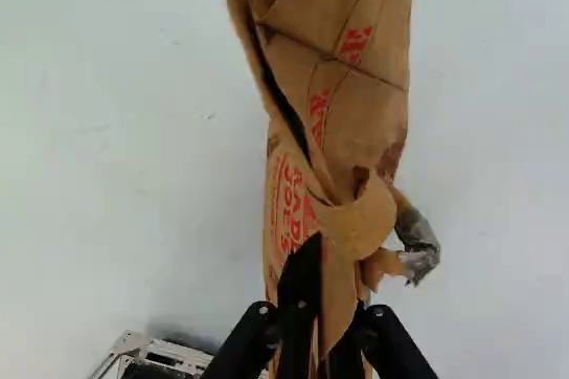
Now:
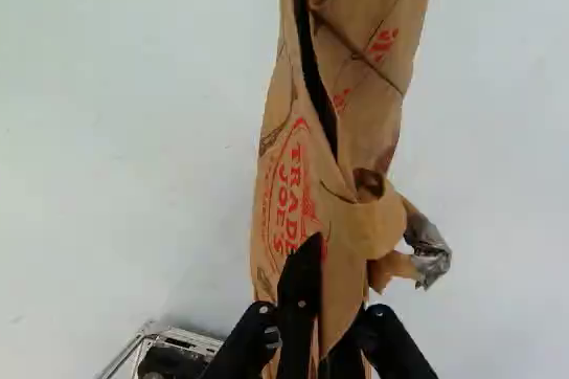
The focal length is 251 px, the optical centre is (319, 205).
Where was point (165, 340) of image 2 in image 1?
[146, 357]
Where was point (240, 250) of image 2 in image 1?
[233, 250]
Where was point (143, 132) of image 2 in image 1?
[99, 96]
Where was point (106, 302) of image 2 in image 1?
[81, 304]
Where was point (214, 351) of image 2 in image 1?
[205, 366]
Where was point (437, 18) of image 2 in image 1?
out of view
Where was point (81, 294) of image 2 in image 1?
[52, 295]
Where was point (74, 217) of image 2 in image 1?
[31, 207]
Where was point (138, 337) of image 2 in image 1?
[111, 356]
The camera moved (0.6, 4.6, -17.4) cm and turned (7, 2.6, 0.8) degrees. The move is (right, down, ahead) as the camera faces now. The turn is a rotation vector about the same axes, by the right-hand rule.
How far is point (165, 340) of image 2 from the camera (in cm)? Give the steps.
Same point in image 1: (146, 357)
Lens distortion: small
Without the rotation = (146, 357) rotated by (-7, -2.6, -0.8) degrees = (114, 412)
Disparity in y = 412 - 340 = 72 px
Pixels from centre = 412 - 205 = 207 px
Depth = (focal length × move down - pixels from centre × move ahead) / disparity = (251 × 4.6 - 207 × (-17.4)) / 72 = (1154.6 - (-3601.8)) / 72 = 4756.4 / 72 = 66.1 cm
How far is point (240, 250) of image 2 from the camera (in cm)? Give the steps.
Same point in image 1: (233, 250)
Lens distortion: small
Without the rotation = (233, 250) rotated by (-7, -2.6, -0.8) degrees = (218, 285)
Disparity in y = 285 - 250 = 35 px
Pixels from centre = 285 - 205 = 80 px
Depth = (focal length × move down - pixels from centre × move ahead) / disparity = (251 × 4.6 - 80 × (-17.4)) / 35 = (1154.6 - (-1392)) / 35 = 2546.6 / 35 = 72.8 cm
